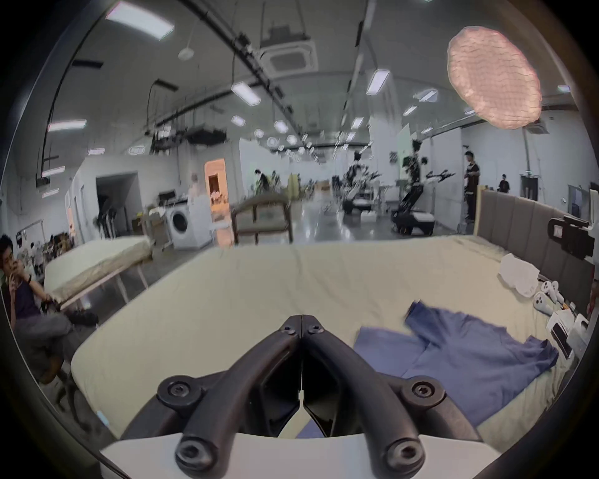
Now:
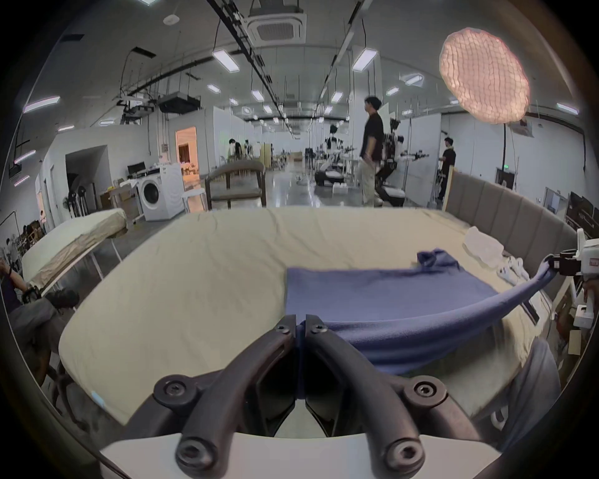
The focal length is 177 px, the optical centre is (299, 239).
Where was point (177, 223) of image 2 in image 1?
[201, 259]
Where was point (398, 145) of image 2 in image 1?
[422, 166]
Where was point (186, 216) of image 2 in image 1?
[211, 250]
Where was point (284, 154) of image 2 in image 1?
[312, 183]
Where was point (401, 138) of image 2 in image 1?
[424, 160]
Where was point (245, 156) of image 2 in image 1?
[273, 186]
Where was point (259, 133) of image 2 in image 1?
[286, 163]
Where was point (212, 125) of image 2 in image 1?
[239, 157]
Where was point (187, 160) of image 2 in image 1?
[217, 190]
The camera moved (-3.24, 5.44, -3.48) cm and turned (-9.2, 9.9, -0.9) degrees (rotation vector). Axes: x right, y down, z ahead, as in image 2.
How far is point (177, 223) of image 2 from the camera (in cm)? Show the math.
Match in image 1: (201, 259)
Lens distortion: too large to triangulate
Depth ≈ 89.8 cm
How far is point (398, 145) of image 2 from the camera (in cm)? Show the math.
Match in image 1: (422, 166)
Lens distortion: too large to triangulate
Depth ≈ 216.4 cm
